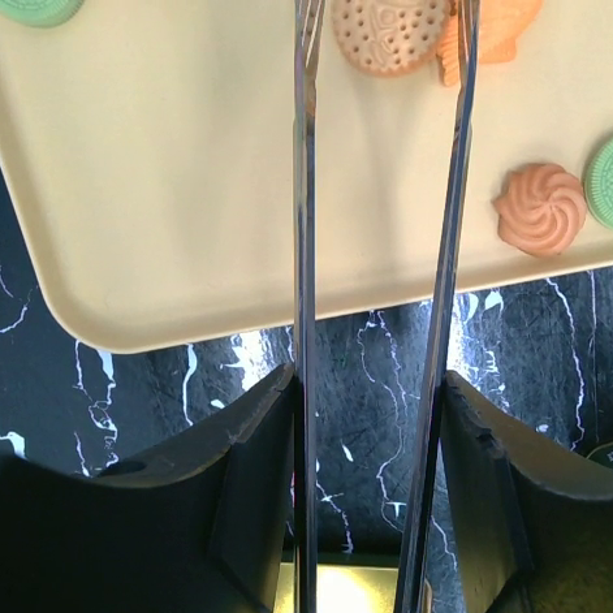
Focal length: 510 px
Q1. I need to center on the yellow tray at (138, 117). Shift left or right?
A1. left

Q2. Quick sanity check: is the orange cookie at (388, 38) closer than 10 centimeters to the end effector tips? True or false?
A2. false

Q3. In gripper-forward terms, how far away is the yellow tray at (138, 117) from the tips?
A3. 13 centimeters

